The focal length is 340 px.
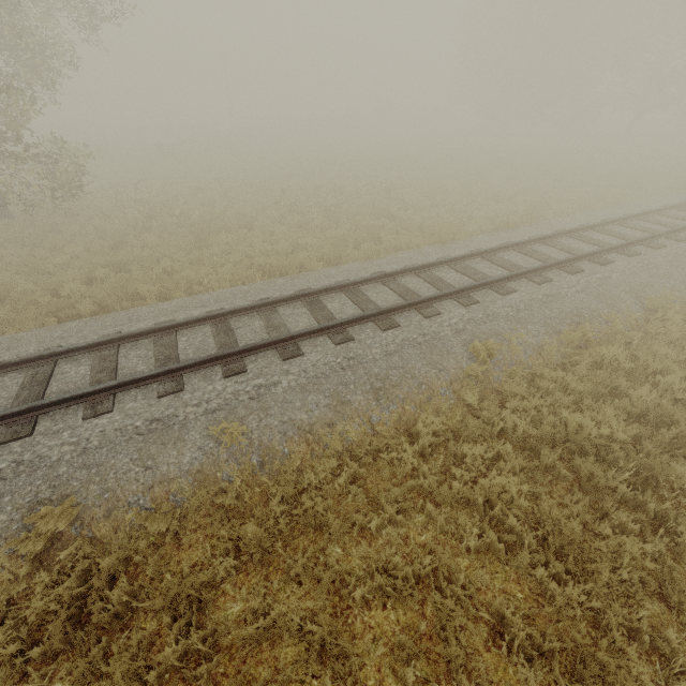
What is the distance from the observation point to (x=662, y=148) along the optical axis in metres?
27.1

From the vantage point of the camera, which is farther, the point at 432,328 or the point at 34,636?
the point at 432,328

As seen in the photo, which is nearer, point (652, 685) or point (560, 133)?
point (652, 685)

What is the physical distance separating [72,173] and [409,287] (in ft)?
46.2

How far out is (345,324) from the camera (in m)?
7.20

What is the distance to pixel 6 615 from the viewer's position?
12.7 ft

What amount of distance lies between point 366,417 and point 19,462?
5.05 metres

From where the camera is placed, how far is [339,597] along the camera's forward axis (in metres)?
4.01

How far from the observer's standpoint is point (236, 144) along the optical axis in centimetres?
3372

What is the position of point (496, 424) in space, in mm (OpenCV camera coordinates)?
(2543, 1356, 5672)

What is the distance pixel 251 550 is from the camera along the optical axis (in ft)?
14.2

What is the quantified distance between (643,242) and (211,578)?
545 inches

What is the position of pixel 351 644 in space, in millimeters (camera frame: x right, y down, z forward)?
(86, 3213, 3652)

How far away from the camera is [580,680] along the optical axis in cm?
337

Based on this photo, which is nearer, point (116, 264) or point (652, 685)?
point (652, 685)

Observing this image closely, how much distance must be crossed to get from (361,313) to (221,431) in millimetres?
3619

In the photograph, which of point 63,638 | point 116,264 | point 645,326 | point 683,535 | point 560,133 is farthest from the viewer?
point 560,133

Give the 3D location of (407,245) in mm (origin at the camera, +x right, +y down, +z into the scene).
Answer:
(2380, -3559, 12586)

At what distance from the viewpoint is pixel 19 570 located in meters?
3.92

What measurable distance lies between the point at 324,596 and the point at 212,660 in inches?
50.1

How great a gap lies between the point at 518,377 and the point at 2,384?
9.31 m

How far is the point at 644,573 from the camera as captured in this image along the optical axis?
3.90 metres

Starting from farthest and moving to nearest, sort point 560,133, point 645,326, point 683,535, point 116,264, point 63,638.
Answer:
point 560,133
point 116,264
point 645,326
point 683,535
point 63,638
